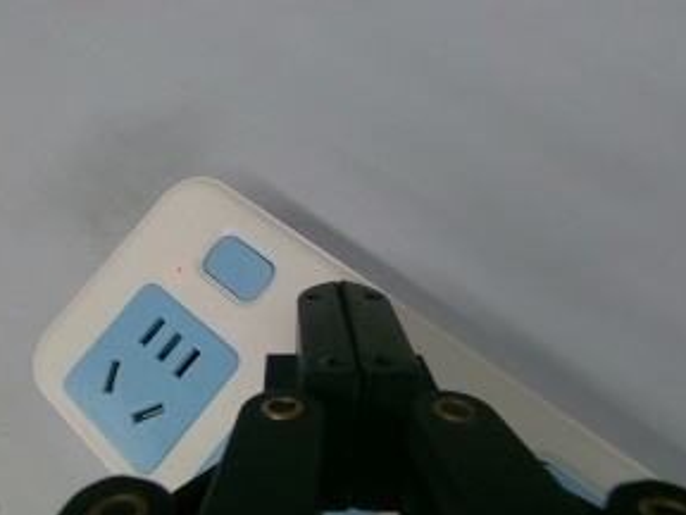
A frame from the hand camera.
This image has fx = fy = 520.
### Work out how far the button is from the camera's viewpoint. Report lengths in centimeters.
12.5

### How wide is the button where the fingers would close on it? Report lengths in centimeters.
1.0

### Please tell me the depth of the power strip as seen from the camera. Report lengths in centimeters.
12.3

